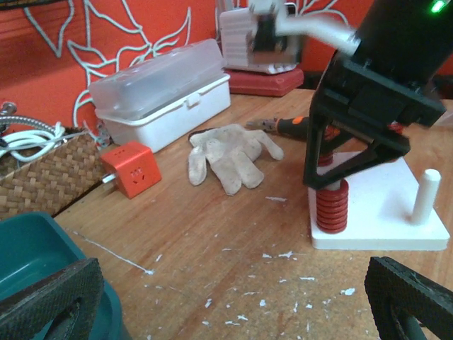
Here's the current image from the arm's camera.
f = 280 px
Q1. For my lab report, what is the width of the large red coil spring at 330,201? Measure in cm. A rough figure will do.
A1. about 3cm

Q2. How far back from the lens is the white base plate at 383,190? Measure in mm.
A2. about 307mm

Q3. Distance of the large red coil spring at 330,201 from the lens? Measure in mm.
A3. about 247mm

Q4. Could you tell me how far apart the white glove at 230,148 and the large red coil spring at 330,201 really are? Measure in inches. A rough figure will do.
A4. about 9in

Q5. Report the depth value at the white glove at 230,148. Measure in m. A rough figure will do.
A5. about 0.43m

